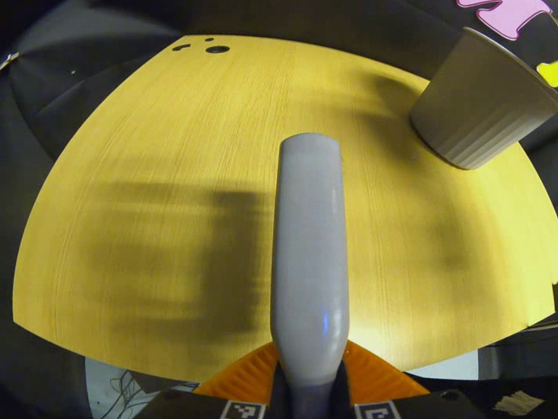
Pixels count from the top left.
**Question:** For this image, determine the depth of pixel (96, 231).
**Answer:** 21.6 centimeters

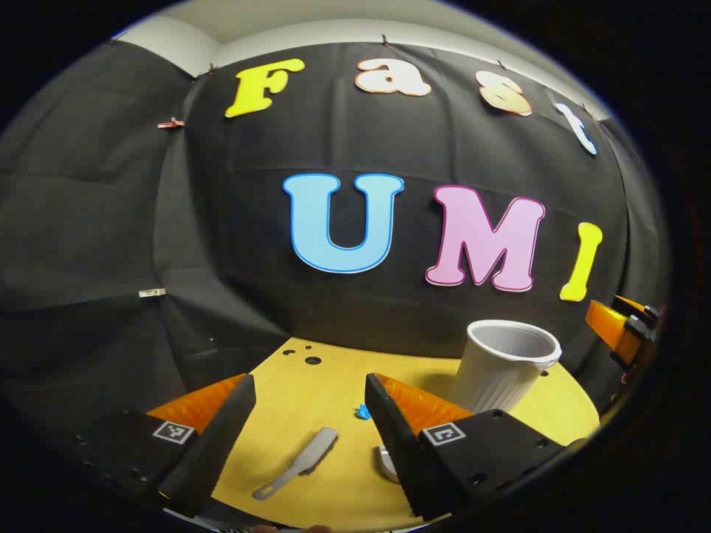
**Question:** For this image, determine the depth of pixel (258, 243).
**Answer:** 73.5 centimeters

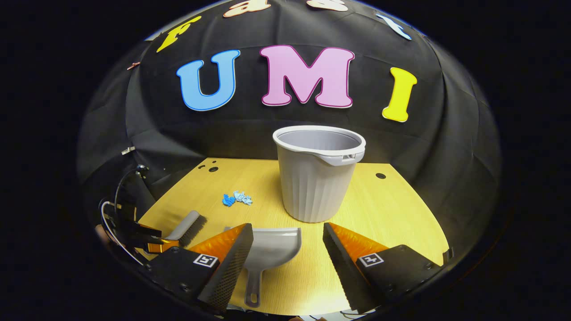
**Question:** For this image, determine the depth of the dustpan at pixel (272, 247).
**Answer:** 28.3 centimeters

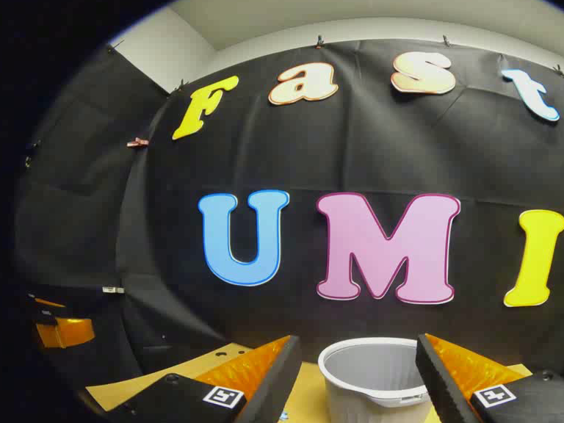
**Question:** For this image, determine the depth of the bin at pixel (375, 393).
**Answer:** 17.9 centimeters

